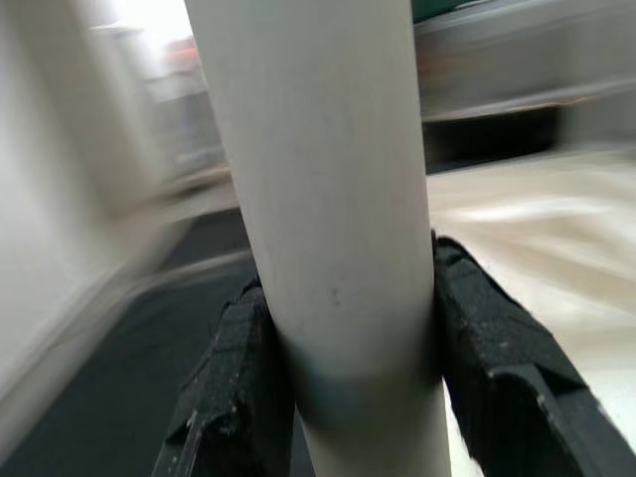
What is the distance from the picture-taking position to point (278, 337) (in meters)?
0.076

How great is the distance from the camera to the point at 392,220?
0.213 feet

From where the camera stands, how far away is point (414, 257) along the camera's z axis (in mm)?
69

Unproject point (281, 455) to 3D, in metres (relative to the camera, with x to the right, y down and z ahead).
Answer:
(-0.006, 0.039, 0.069)

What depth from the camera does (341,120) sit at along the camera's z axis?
59 millimetres

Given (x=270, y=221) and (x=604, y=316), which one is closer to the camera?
(x=270, y=221)

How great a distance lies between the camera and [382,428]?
3.00 inches

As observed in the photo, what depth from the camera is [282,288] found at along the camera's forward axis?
69 mm

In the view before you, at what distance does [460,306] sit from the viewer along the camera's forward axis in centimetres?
6.8

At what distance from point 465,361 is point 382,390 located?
0.66 inches

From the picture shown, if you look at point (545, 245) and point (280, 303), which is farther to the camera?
point (545, 245)

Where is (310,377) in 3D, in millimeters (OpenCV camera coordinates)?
(-1, 27, 74)

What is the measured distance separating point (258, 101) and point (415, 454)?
7.4 centimetres

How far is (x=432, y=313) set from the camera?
0.244ft

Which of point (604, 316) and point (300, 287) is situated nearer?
point (300, 287)

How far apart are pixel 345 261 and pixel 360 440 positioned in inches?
1.52

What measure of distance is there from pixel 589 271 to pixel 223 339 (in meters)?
0.333

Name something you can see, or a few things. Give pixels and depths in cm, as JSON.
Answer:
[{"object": "leg", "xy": [318, 179], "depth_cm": 6.1}]
